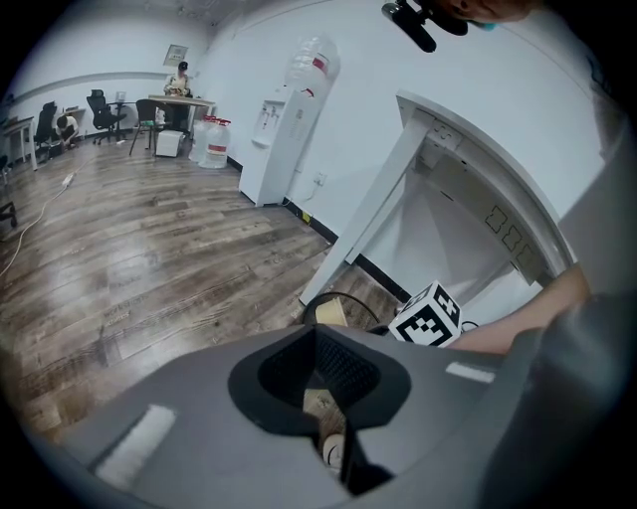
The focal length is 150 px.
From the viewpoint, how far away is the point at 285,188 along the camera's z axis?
1.163 metres

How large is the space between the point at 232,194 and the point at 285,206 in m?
0.450

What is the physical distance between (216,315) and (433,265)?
43.76 inches

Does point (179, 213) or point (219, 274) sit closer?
point (219, 274)

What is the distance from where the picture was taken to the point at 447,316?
13.6cm

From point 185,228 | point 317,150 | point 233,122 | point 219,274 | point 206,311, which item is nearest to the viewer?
point 206,311

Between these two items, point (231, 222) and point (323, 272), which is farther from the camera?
point (231, 222)

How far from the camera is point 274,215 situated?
1.089 m

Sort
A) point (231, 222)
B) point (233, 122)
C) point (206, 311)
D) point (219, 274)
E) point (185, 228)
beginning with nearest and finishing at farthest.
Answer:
point (206, 311)
point (219, 274)
point (185, 228)
point (231, 222)
point (233, 122)

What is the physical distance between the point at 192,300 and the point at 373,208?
0.653 meters

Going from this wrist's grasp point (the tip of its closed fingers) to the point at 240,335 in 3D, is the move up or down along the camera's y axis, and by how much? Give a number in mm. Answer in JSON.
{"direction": "down", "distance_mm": 222}

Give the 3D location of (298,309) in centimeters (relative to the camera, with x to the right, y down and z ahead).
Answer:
(-7.9, 23.7, 60.2)

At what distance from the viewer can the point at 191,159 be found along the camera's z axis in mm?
1252

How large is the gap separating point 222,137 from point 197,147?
0.337 m

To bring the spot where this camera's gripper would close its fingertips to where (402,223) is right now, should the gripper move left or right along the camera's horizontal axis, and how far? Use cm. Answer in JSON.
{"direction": "right", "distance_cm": 50.0}

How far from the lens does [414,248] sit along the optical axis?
811 millimetres

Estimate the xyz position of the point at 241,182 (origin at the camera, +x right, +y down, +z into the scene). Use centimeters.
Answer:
(-61.9, -58.3, 108.9)

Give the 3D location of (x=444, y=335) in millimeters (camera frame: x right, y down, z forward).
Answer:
(151, 98, 132)

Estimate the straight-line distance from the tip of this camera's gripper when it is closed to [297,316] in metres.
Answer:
0.517

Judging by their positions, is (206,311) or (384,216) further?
(384,216)

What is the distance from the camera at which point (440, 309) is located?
0.464 feet

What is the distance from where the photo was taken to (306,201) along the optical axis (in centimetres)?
114.3

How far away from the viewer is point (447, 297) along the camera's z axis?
16.6 cm

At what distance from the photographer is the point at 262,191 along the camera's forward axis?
1017 millimetres

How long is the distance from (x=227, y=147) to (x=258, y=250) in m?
1.435

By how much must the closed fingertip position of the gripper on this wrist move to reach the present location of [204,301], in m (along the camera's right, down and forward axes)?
(-0.412, 0.122, 0.342)

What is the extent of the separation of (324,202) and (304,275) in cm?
58.7
